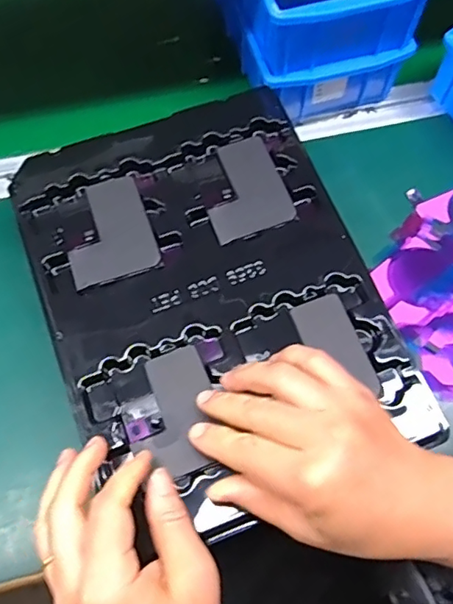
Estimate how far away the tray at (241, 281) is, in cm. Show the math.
Edges: (83, 141), (250, 526)
Real span ~ 28.2 cm
Span in pixels = sqrt((250 - 83)**2 + (526 - 141)**2) = 420 px
Focal length ~ 540 px
Distance from the camera = focal length * real span / span in pixels = 540 * 28.2 / 420 = 36.3 cm
